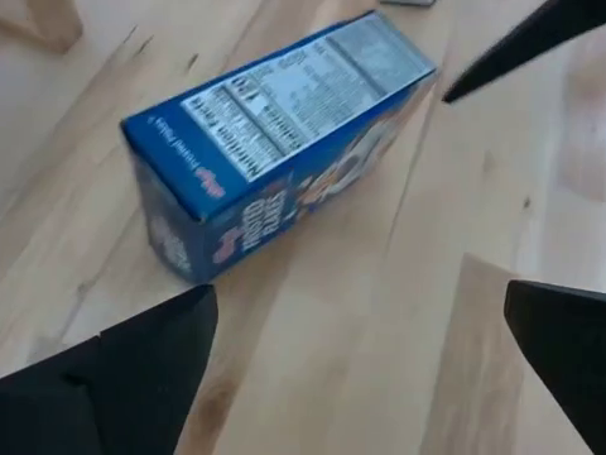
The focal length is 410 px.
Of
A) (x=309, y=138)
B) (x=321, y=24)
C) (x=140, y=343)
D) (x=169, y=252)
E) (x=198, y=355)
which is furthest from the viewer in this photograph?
(x=321, y=24)

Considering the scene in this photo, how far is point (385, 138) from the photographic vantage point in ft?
0.630

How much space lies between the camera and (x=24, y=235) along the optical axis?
0.185 metres

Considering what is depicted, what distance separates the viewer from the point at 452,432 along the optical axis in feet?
0.622

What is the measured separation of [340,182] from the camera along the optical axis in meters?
0.199

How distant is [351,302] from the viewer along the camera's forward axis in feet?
0.668

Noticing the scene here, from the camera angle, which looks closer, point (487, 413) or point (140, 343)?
point (140, 343)

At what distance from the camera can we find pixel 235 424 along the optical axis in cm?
17.5

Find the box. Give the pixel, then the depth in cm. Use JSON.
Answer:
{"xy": [275, 127], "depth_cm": 14.0}

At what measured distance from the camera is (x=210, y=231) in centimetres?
13.4

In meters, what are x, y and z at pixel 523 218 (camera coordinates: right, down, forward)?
(0.135, -0.006, 0.243)

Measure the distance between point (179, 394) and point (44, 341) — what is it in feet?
0.384

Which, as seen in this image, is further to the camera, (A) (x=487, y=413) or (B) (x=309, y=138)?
(A) (x=487, y=413)

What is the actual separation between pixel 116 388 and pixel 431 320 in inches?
6.78

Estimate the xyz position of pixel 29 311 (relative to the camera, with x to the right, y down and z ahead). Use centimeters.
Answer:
(-11.4, 3.5, 17.4)

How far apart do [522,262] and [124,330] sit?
222 millimetres

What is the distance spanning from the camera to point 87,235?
0.190 meters

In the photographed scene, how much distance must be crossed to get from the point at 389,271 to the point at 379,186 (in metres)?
0.049
